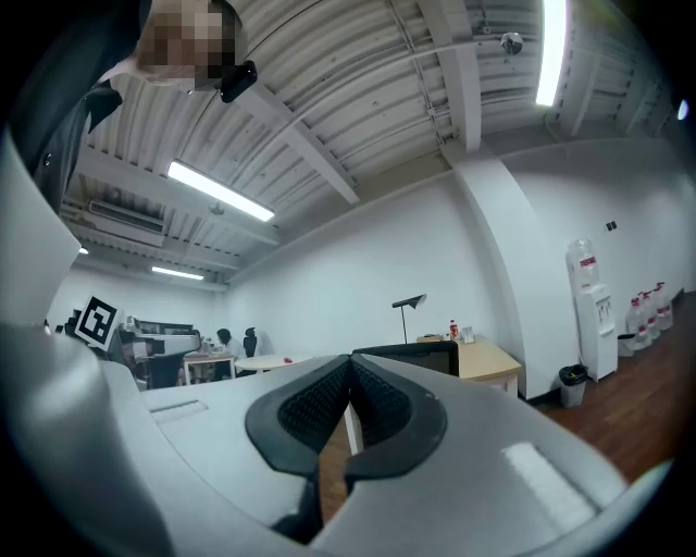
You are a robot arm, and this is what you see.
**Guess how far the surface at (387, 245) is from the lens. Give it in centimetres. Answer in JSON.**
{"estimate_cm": 202.2}

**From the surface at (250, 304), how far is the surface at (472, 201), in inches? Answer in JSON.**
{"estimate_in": 172.2}

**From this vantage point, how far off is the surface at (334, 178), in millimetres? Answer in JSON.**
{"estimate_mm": 1797}

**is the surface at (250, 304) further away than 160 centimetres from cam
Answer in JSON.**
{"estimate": true}

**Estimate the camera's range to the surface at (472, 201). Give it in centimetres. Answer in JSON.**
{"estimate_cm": 147.7}

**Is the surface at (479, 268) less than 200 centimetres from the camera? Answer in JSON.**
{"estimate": true}

